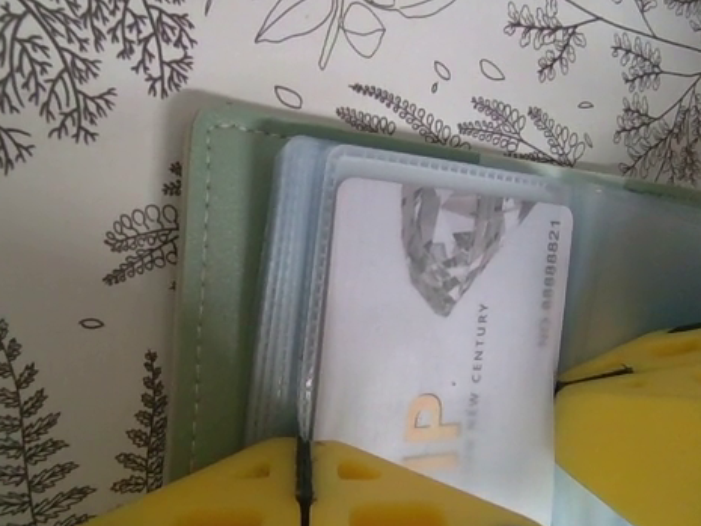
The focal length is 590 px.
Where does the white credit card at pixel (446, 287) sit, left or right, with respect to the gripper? Right
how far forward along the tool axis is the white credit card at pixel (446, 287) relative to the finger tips 21 mm
